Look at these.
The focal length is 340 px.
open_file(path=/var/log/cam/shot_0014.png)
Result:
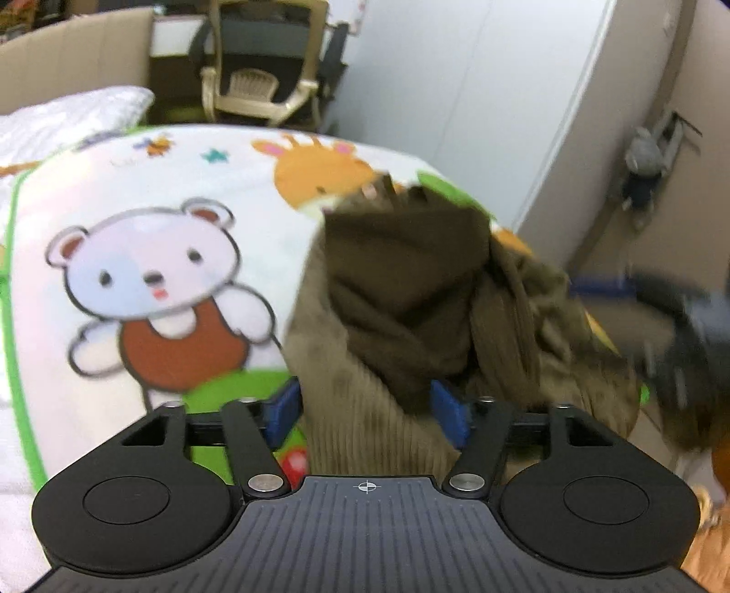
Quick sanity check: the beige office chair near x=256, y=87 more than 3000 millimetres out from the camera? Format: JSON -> {"estimate": false}
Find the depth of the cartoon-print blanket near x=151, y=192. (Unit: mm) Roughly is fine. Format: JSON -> {"estimate_mm": 340}
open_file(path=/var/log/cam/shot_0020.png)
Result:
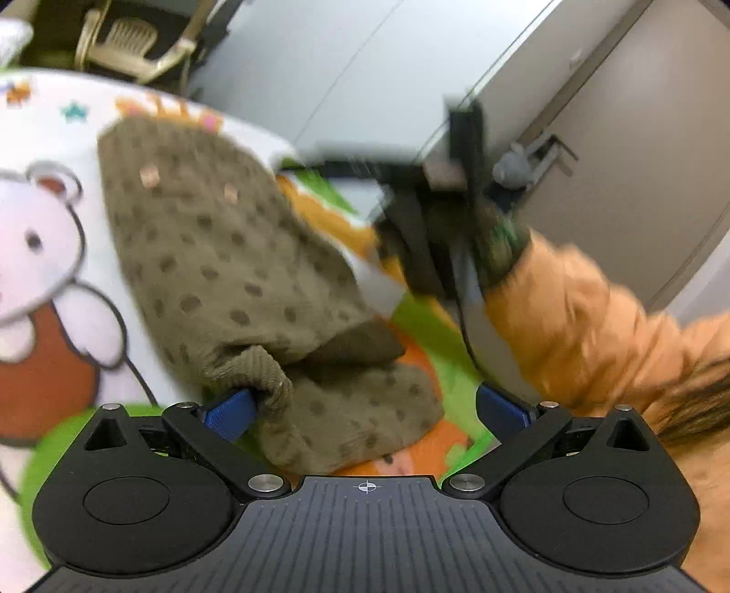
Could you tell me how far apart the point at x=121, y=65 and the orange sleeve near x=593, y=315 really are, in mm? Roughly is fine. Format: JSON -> {"estimate_mm": 1329}
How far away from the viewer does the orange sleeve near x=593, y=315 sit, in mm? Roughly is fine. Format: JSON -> {"estimate_mm": 267}
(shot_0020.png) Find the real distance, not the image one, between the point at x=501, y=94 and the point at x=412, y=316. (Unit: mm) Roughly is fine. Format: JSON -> {"estimate_mm": 789}
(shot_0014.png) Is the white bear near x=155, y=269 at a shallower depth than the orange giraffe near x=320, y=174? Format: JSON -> {"estimate": true}
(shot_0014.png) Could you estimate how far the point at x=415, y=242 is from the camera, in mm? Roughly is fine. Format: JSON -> {"estimate_mm": 162}
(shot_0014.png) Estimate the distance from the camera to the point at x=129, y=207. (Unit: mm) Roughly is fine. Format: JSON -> {"estimate_mm": 309}
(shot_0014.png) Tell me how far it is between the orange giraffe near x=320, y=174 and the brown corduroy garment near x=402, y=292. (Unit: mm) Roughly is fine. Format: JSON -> {"estimate_mm": 367}
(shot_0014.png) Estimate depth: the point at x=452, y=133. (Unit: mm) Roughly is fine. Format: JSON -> {"estimate_mm": 995}
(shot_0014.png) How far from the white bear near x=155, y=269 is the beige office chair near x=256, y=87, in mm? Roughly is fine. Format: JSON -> {"estimate_mm": 1127}
